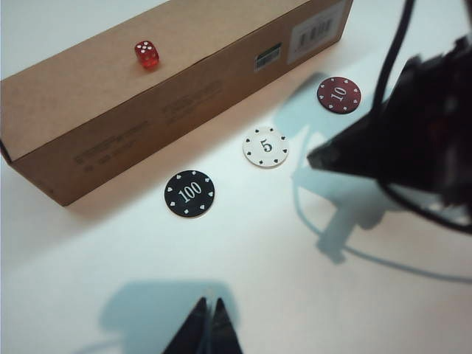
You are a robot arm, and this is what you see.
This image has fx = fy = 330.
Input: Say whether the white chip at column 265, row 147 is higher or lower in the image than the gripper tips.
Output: Higher.
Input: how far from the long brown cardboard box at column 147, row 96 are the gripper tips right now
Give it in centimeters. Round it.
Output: 16 centimeters.
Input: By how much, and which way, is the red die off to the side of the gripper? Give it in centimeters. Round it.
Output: Left by 5 centimeters.
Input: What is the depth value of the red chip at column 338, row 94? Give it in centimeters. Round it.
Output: 30 centimeters.
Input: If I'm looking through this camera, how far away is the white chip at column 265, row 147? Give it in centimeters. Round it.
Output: 28 centimeters.
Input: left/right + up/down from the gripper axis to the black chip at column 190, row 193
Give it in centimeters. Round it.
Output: Left by 3 centimeters / down by 6 centimeters.
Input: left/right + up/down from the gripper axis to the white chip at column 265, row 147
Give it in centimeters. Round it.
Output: Right by 3 centimeters / down by 3 centimeters.
